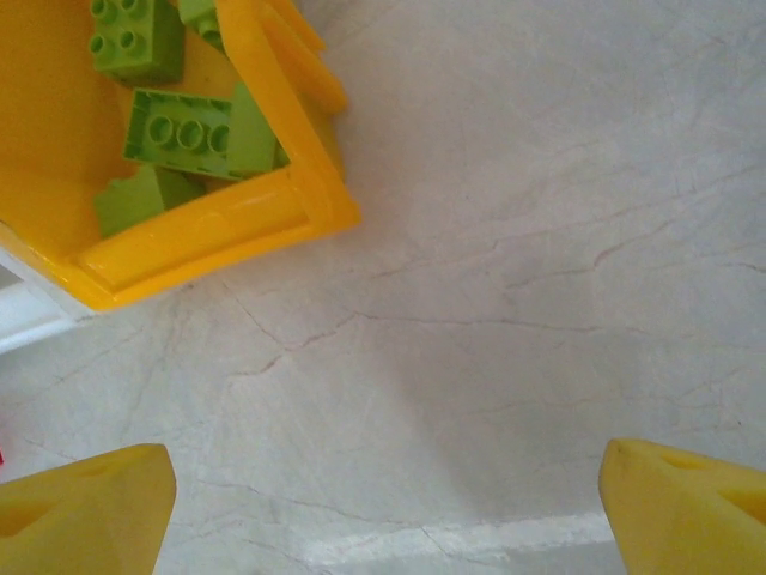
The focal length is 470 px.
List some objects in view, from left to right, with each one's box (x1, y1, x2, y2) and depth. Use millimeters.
yellow plastic bin: [0, 0, 359, 310]; 191 mm
green toy block: [89, 0, 184, 85]; 191 mm
green toy block: [93, 165, 205, 237]; 178 mm
green toy block: [123, 89, 244, 180]; 201 mm
green toy block: [227, 83, 285, 175]; 165 mm

